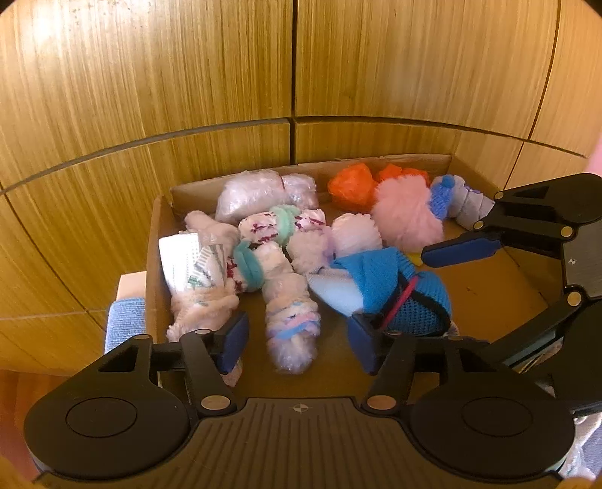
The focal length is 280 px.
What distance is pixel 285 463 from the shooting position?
0.04 meters

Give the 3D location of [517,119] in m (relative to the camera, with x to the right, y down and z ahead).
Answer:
(0.273, -0.174, 0.251)

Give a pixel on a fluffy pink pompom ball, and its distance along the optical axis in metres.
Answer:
[408,214], 0.201 metres

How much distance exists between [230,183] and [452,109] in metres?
0.23

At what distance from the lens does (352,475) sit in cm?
3.9

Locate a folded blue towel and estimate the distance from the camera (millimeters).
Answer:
(124,324), 170 millimeters

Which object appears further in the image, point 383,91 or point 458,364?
point 383,91

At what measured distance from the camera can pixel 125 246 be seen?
0.27 m

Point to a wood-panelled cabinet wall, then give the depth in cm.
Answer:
[226,75], 17.9 cm

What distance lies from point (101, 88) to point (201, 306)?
0.19 meters

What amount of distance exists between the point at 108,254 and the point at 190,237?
0.674 ft

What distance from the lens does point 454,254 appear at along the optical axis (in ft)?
0.54

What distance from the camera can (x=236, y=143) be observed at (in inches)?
8.83

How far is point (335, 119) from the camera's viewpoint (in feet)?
0.76

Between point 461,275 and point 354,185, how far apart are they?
11.8 cm

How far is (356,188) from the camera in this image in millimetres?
223

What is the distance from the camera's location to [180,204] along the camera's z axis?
0.22 metres

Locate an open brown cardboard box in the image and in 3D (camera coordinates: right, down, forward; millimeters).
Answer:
[500, 320], at (154, 52, 178)

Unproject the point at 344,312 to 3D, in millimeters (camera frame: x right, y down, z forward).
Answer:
(23, 33, 155)

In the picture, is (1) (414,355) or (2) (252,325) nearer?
(1) (414,355)

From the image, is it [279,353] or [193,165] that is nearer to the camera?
[279,353]
